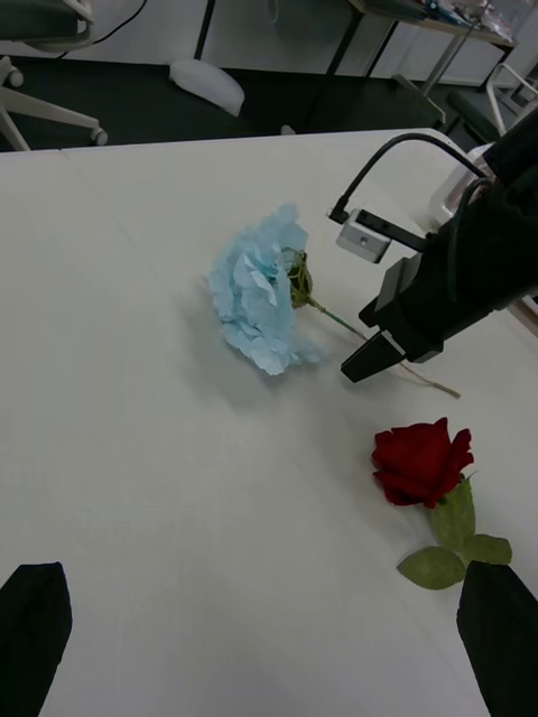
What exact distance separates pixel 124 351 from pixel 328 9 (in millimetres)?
2912

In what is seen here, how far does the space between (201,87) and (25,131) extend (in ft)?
3.02

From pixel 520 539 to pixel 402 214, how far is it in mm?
494

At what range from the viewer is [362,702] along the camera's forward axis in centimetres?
29.0

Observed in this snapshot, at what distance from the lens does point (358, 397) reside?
17.44 inches

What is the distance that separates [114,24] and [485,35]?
190.8 cm

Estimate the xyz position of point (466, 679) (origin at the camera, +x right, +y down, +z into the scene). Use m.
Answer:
(0.151, 0.242, 0.327)

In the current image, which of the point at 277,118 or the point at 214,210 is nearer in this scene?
the point at 214,210

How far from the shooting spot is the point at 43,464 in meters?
0.29

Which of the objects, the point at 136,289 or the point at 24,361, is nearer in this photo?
the point at 24,361

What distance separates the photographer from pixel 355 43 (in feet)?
9.46

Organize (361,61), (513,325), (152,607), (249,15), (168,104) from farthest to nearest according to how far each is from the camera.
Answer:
(361,61), (249,15), (168,104), (513,325), (152,607)

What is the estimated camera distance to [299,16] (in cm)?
238.4

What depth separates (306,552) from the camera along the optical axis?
332 millimetres

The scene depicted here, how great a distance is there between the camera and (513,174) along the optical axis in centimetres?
29.3

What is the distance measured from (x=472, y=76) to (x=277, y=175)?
4443mm

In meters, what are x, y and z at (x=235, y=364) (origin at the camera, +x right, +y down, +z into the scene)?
(-0.028, 0.005, 0.405)

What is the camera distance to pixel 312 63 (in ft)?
8.95

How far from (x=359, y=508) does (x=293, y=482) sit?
63 millimetres

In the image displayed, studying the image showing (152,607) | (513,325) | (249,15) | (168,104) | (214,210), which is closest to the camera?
(152,607)

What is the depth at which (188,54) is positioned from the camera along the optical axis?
2.16 m

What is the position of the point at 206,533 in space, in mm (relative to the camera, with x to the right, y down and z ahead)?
(-42, 125, 312)

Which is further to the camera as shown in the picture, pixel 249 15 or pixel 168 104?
pixel 249 15
